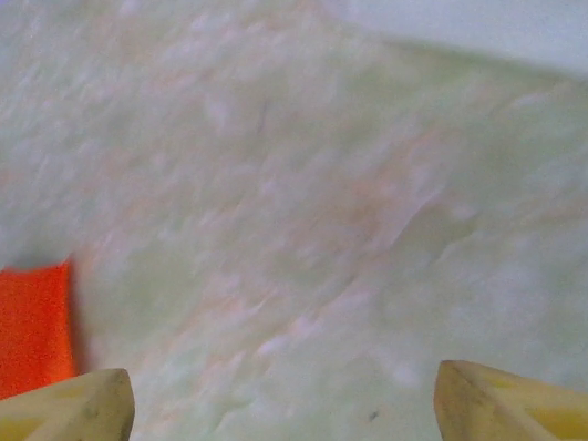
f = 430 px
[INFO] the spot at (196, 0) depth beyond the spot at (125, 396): 28.1 cm
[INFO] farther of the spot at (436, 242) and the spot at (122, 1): the spot at (122, 1)
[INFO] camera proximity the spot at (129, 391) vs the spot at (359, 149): the spot at (129, 391)
